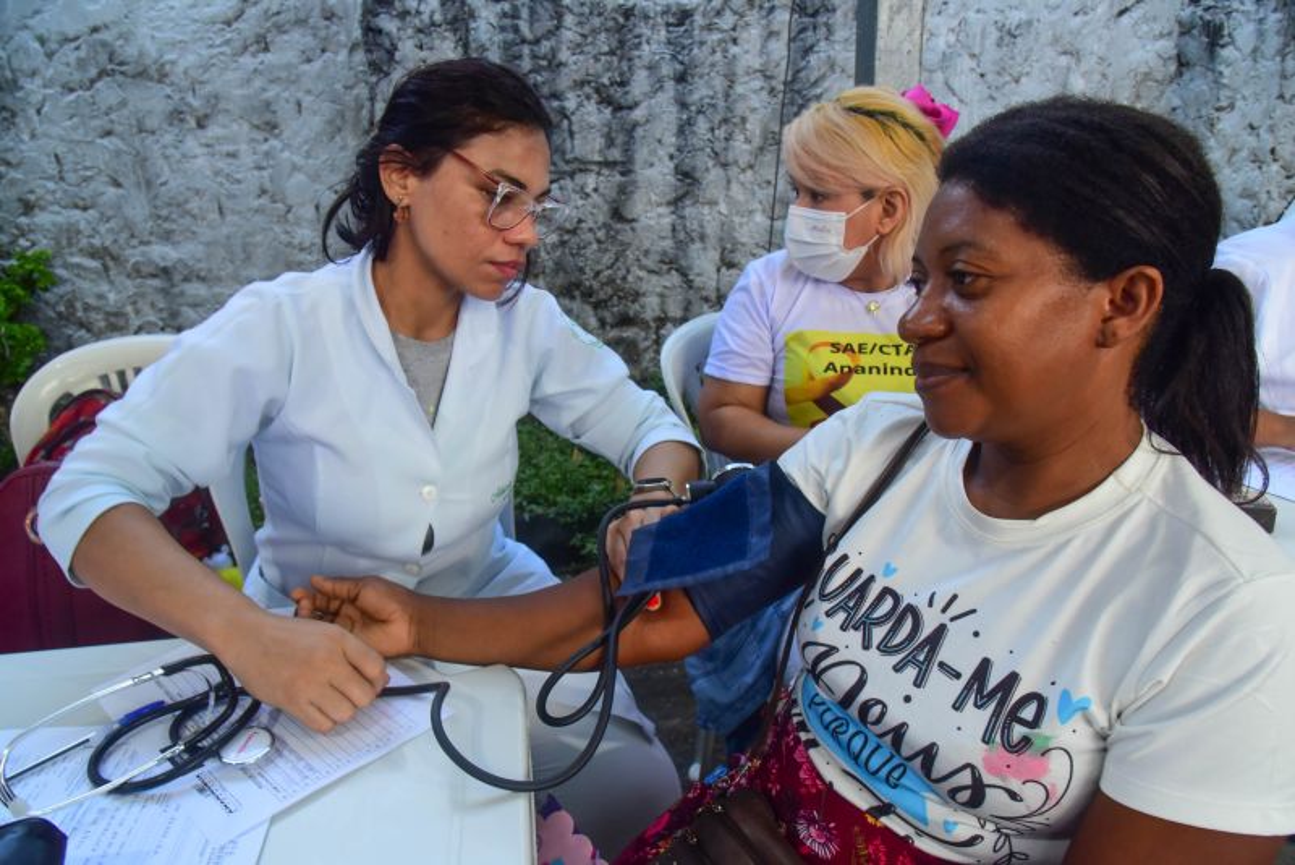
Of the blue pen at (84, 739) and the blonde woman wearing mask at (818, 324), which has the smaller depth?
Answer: blue pen
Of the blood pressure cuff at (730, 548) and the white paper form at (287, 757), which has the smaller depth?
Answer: white paper form
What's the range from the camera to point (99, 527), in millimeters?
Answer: 1016
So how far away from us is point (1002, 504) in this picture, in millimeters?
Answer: 968
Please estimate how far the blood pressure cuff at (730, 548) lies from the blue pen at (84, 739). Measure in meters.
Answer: 0.537
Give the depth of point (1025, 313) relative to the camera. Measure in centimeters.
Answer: 88.3
